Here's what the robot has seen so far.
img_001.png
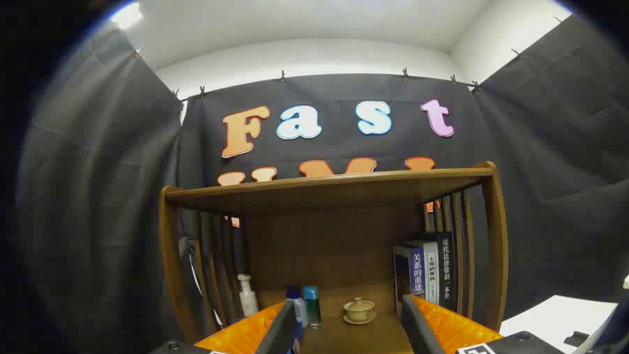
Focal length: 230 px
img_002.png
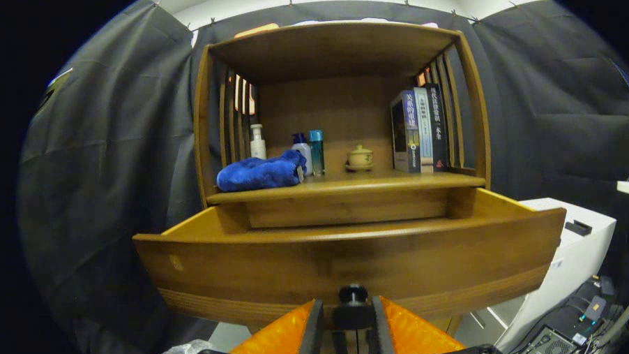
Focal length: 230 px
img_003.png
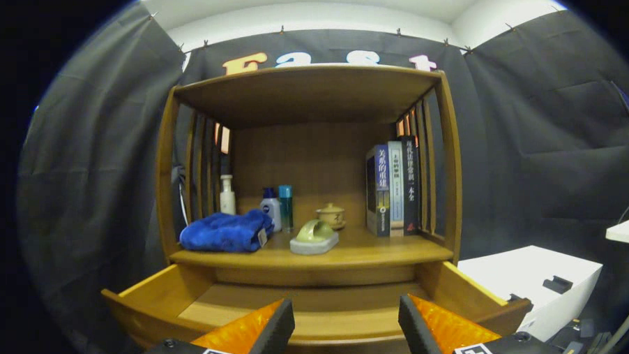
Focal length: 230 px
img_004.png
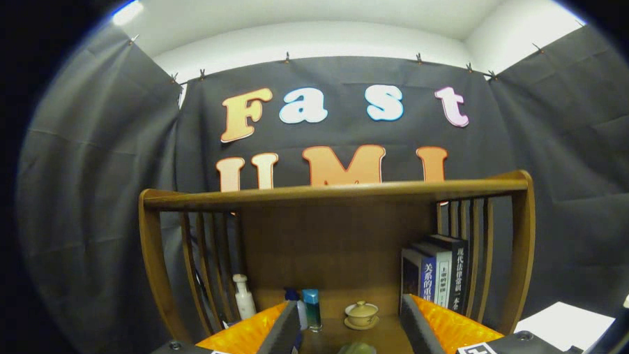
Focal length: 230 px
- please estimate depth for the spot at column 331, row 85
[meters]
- approximately 1.125 meters
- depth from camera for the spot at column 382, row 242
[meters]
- approximately 0.567 meters
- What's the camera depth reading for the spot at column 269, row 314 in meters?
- approximately 0.110 meters
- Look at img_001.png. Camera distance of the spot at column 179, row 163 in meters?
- approximately 1.190 meters
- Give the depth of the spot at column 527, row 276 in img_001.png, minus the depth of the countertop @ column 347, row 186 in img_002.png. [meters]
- 0.304 meters
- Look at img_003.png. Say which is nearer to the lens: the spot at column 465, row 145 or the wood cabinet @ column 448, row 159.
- the wood cabinet @ column 448, row 159
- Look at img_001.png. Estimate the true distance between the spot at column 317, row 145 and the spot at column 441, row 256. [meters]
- approximately 0.870 meters
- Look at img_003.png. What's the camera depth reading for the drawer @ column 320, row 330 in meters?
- approximately 0.289 meters
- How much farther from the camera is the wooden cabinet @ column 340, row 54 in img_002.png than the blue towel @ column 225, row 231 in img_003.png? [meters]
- 0.127 meters
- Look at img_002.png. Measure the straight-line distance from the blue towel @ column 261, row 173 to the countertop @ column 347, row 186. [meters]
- approximately 0.175 meters
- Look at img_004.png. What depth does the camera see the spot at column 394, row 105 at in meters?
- approximately 1.049 meters
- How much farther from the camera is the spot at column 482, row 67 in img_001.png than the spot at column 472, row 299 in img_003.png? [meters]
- 1.012 meters
